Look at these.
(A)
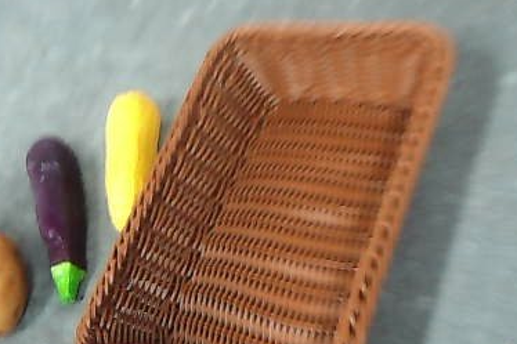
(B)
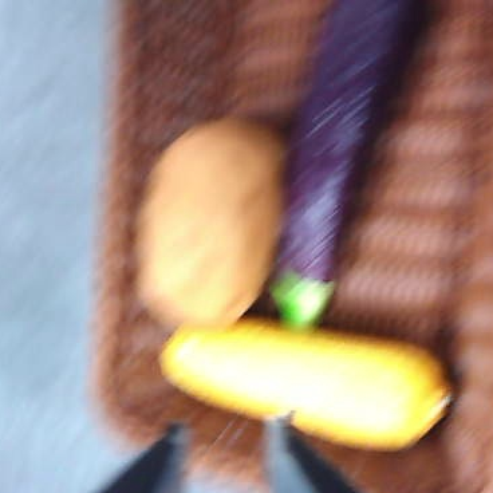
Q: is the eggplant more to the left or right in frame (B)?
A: right
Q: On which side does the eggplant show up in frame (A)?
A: left
